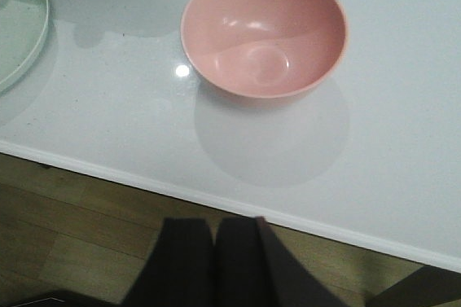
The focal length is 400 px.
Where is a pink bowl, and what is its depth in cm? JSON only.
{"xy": [265, 32], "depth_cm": 38.5}
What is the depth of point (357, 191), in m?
0.326
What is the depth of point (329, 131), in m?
0.350
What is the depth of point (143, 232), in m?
1.099
